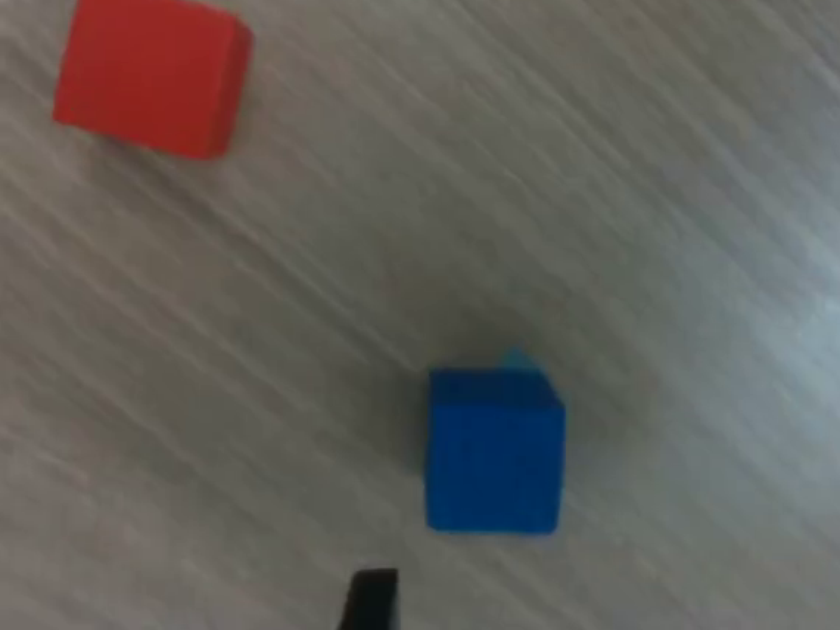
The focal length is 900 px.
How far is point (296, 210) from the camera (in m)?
0.185
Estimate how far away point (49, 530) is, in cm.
19.1
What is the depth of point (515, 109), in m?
0.185
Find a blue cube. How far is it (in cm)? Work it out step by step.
Position in the image: (495, 419)
Endpoints: (428, 449), (563, 452)
Size in the image = √((563 − 428)² + (452 − 449)²) = 135 px
Physical size ≈ 2.6 cm
Distance = focal length × physical size / size in the image = 900 × 2.6 / 135 = 17.3 cm
